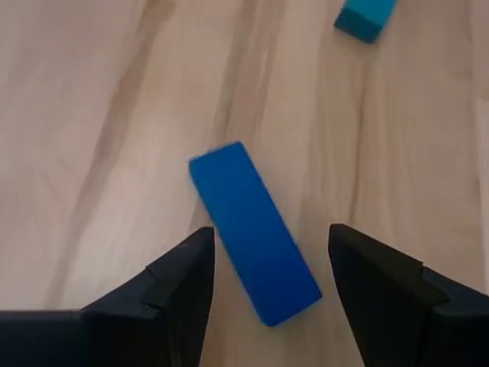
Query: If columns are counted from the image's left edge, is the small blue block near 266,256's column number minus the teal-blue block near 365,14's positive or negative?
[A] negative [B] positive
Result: [A] negative
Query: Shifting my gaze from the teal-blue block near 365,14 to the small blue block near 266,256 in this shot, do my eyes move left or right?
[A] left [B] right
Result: [A] left
